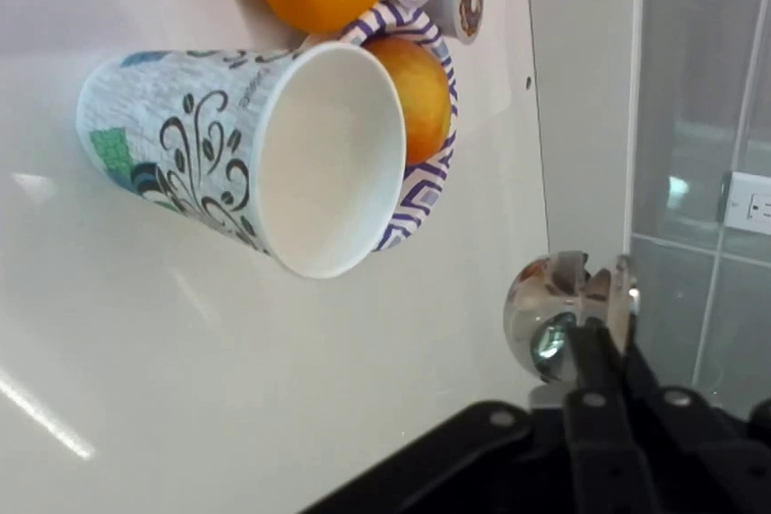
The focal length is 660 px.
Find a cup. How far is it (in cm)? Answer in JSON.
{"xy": [253, 136], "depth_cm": 21.1}
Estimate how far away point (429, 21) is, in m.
0.41
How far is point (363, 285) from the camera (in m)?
0.47
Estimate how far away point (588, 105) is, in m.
0.64
